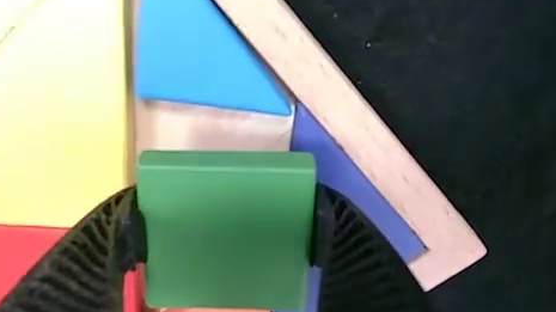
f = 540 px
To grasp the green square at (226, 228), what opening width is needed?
It measures about 3.7 cm.
